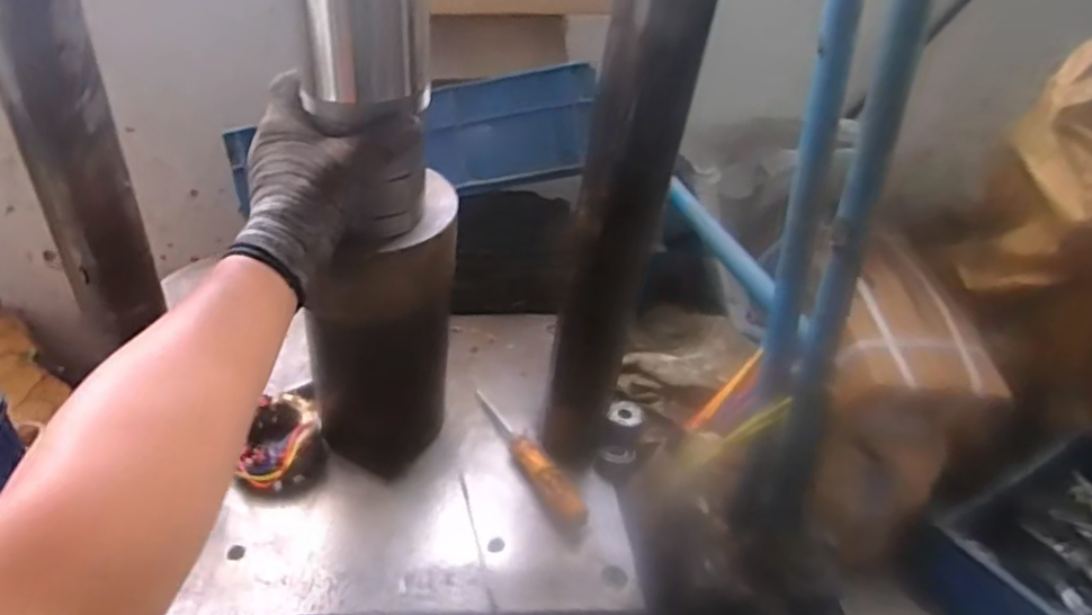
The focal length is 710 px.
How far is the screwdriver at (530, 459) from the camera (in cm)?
69.4
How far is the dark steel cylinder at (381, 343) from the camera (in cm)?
64.7
